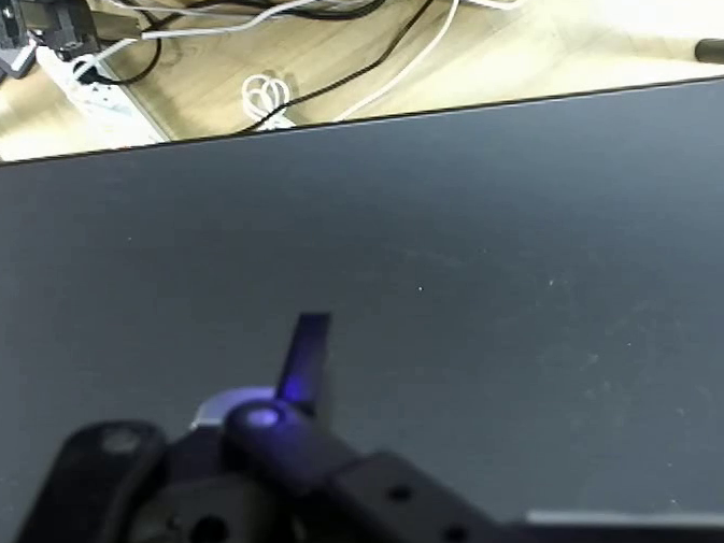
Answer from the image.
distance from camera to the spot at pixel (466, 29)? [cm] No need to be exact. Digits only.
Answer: 136
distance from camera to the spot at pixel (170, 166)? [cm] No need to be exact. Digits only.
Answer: 57
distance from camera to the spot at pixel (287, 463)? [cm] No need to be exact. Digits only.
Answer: 11
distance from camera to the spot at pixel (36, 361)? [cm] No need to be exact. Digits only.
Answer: 62
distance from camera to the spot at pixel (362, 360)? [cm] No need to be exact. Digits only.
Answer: 61
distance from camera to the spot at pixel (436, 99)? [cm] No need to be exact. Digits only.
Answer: 140
